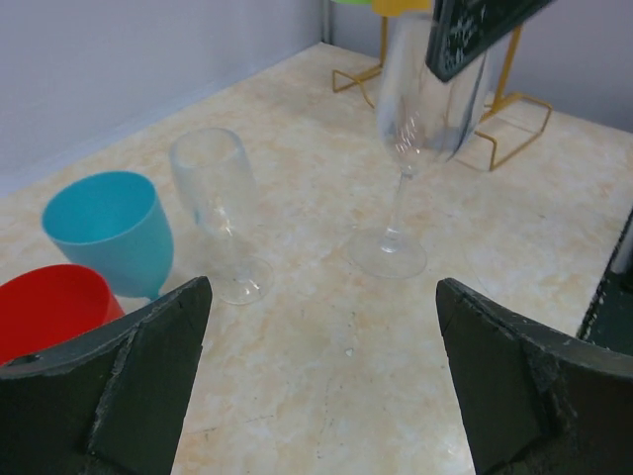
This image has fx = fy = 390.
The gap between the jaw tips and the red cup is about 21.0 cm.
To grasp the stem located at (390, 244), the jaws have to slide right.
The approach-axis offset between the TCP and the stem located at (390, 244) is 21.6 cm.
